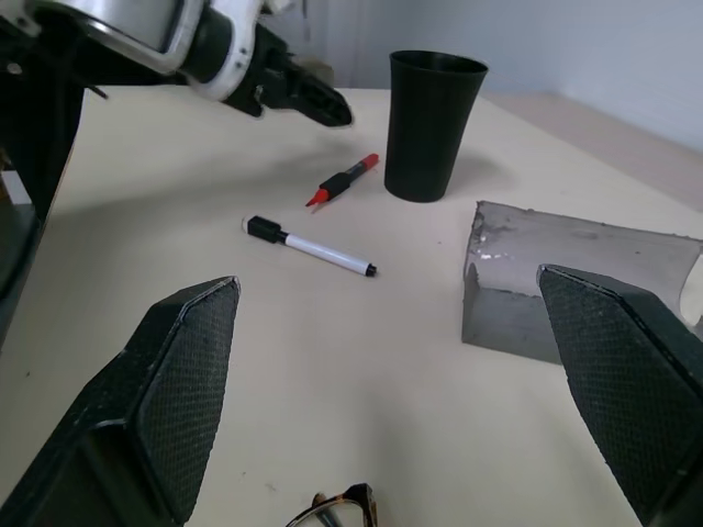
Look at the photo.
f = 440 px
The spot at x=45, y=26 is at a depth of 0.249 m.
The spot at x=411, y=502 is at a depth of 0.179 m.
The spot at x=260, y=495 is at a depth of 0.177 m.
